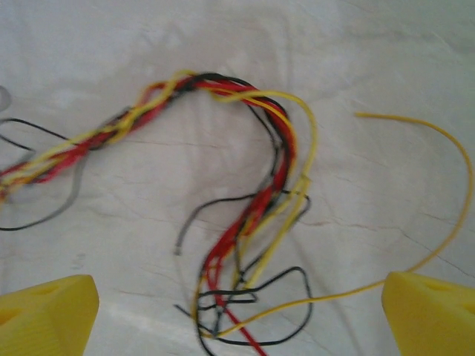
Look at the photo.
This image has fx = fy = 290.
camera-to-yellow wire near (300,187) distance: 180 millimeters.
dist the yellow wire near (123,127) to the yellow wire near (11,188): 89 millimeters.
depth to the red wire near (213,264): 177 millimeters.
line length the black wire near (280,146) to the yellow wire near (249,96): 37 millimeters.
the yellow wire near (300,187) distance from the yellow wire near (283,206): 16 millimeters.
